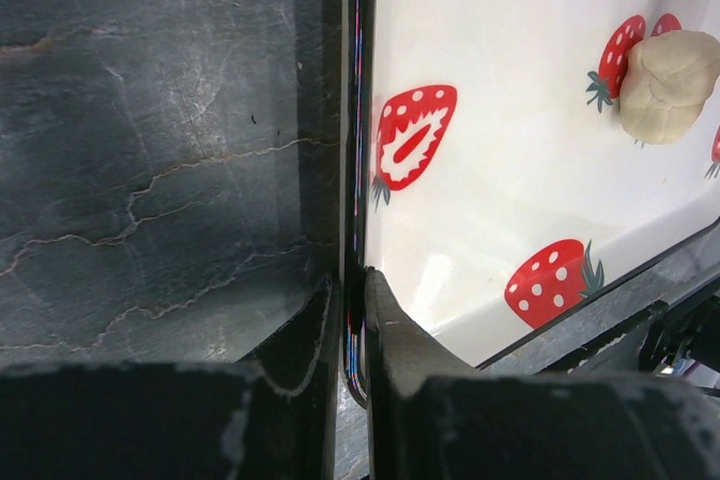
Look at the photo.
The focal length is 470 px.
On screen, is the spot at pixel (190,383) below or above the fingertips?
below
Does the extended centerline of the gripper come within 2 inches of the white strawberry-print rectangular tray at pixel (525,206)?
no
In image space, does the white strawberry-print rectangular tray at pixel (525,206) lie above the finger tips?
yes
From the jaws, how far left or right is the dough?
right: 5.1 inches
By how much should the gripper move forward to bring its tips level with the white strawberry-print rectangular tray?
about 2.1 inches
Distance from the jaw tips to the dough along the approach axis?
about 3.4 inches
